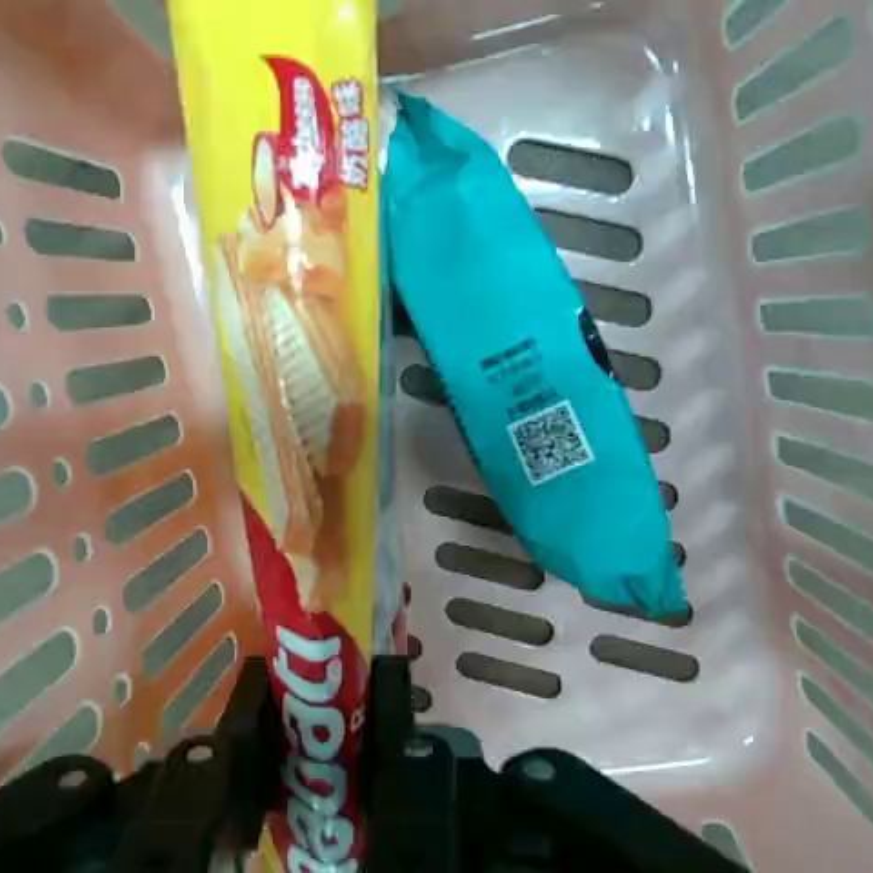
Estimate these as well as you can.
How far into the scene is the long yellow packet near (288, 362), counting from the camera?
approx. 10.0 cm
Before the grasp: does the teal packet near (524, 428) fit within a 2 cm grip aperture? Reply YES or NO.
NO
how far is the teal packet near (524, 428) from the long yellow packet near (288, 362) in real life
approx. 7.5 cm
Need to know how long the teal packet near (524, 428) is before moving on.
approx. 12.2 cm
